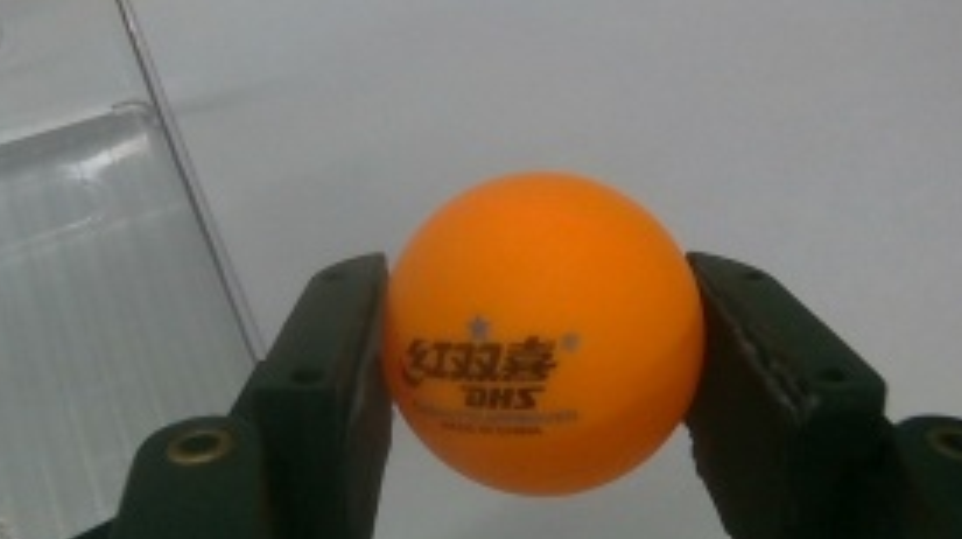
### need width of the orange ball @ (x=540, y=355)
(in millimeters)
It measures about 32 mm.

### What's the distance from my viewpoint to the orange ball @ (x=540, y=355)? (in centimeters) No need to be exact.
Maybe 7 cm.

